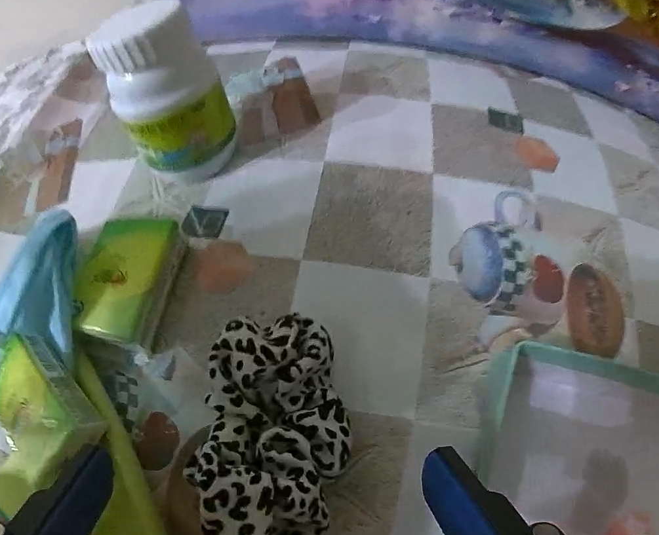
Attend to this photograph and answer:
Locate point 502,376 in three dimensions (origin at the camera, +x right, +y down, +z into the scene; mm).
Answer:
(69, 40, 143)

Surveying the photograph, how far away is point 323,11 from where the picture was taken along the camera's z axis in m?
0.286

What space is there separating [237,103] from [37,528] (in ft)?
0.892

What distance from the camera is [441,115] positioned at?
24.7 cm

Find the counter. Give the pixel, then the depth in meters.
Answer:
(389, 212), 0.209 meters

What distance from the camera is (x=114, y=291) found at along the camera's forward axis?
0.542ft

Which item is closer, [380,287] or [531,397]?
[531,397]

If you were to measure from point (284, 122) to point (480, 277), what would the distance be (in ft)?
0.503

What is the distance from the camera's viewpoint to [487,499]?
0.257ft

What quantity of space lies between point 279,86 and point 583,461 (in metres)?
0.292

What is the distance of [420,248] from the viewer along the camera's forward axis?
19.8 centimetres

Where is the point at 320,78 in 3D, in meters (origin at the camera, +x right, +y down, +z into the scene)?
(-0.002, -0.140, 0.274)

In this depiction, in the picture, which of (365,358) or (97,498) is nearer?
(97,498)

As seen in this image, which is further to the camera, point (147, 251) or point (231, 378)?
point (147, 251)

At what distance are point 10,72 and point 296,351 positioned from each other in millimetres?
575

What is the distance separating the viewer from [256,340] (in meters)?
0.139

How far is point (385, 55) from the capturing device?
0.287 meters

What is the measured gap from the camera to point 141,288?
16.6 cm
